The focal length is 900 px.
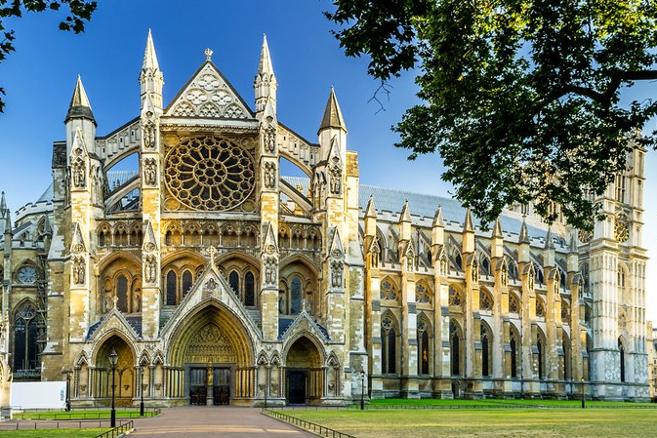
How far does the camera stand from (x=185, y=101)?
60111mm

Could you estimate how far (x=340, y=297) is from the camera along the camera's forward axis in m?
57.4

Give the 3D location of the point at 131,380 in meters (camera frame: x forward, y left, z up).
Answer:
(56.14, 12.33, -10.13)

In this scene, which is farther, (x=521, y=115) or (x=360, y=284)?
(x=360, y=284)

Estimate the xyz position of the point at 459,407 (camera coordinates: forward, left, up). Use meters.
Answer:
(60.11, -8.76, -12.61)

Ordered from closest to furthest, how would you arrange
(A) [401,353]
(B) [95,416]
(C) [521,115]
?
1. (C) [521,115]
2. (B) [95,416]
3. (A) [401,353]

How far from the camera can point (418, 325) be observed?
255 feet

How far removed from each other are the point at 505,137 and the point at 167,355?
37.0m

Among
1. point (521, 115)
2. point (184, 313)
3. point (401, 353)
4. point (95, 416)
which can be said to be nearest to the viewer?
point (521, 115)

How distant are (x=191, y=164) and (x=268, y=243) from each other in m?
7.92

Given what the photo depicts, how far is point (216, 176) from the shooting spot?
2337 inches

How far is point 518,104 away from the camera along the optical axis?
894 inches

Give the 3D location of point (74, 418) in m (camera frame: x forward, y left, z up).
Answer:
(44.04, 12.45, -9.76)

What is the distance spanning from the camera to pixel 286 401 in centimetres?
5824

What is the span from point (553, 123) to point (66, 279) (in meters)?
40.3

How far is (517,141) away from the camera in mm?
22532

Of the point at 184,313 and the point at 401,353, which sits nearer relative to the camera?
the point at 184,313

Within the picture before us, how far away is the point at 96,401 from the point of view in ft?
179

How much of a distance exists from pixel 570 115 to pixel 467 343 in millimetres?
57846

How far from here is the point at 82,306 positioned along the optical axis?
180 feet

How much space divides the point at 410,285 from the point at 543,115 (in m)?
52.2

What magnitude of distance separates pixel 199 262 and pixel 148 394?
892 centimetres

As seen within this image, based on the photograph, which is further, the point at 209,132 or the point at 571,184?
the point at 209,132
